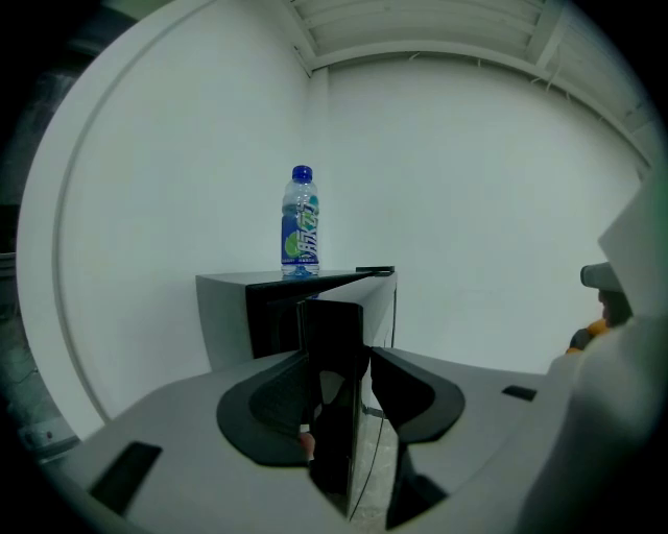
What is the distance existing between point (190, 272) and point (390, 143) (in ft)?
3.582

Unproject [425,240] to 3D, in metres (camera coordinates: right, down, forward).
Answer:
(0.443, -0.134, 0.718)

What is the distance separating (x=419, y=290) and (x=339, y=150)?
3.054 ft

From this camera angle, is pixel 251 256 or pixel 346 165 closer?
pixel 251 256

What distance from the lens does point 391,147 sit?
739mm

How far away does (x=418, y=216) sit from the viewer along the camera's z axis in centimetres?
72.4

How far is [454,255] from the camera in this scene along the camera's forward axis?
2.205ft

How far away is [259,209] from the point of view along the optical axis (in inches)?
22.49

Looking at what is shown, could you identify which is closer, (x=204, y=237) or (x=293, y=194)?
(x=293, y=194)

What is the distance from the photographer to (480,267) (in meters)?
0.627

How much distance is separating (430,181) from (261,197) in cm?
82.0

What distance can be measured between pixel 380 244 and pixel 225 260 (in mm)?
685

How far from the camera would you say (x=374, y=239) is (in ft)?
2.629

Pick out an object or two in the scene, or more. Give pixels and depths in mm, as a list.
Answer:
- bottle (300, 224): 258 mm

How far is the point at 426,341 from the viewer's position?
72.6cm

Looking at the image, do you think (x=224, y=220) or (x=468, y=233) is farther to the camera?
(x=468, y=233)

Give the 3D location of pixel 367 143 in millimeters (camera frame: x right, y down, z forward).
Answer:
(186, -735, 781)

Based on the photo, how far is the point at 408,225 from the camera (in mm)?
742
